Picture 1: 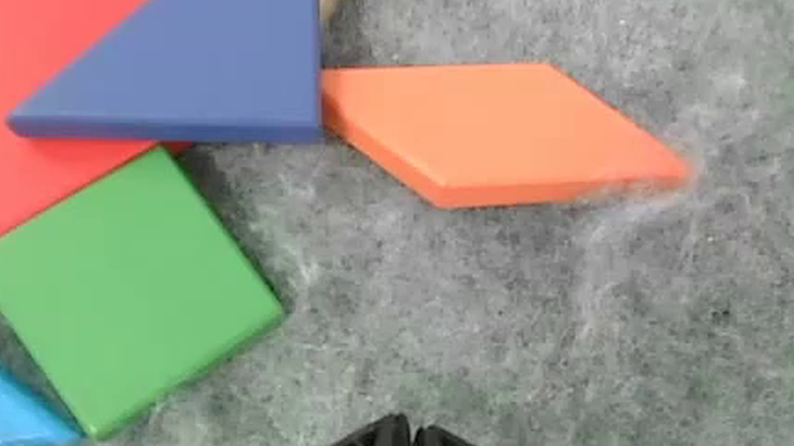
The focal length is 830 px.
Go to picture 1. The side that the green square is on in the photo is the left.
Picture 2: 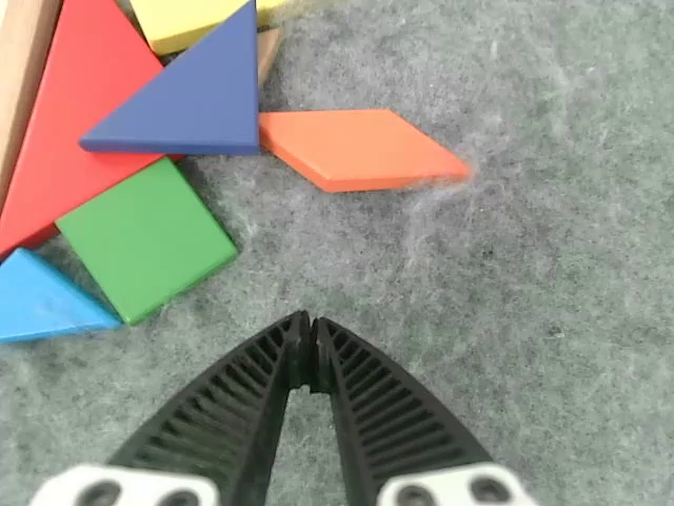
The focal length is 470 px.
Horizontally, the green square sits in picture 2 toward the left.
